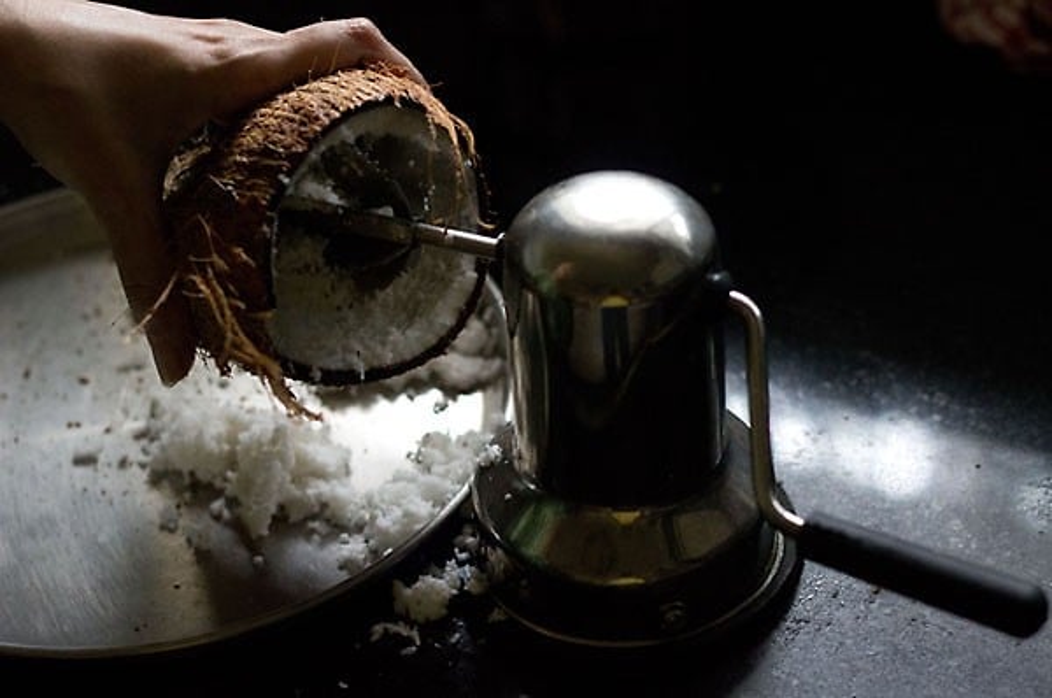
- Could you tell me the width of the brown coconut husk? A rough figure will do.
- 112 millimeters
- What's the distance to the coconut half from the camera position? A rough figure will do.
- 754 millimeters
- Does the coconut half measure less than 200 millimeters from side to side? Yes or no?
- Yes
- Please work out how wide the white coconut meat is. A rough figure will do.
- 101 millimeters
